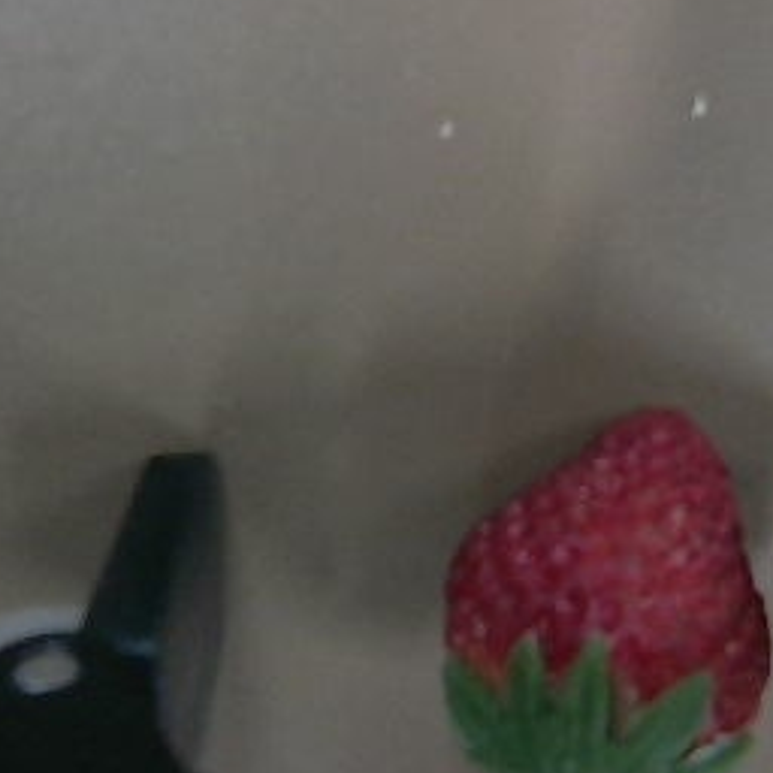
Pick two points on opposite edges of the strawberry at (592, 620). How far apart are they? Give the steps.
Physical size: about 3.2 cm
Endpoints: (448, 620), (765, 620)
Size in the image = 765 - 448 = 317 px
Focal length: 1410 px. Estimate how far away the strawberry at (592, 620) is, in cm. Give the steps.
Depth = focal length * physical size / size in the image = 1410 * 3.2 / 317 = 14.2 cm
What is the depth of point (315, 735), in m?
0.16
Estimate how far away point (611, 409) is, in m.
0.16
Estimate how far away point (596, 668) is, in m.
0.14
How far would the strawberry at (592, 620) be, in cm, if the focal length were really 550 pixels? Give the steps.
Depth = focal length * physical size / size in the image = 550 * 3.2 / 317 = 5.6 cm
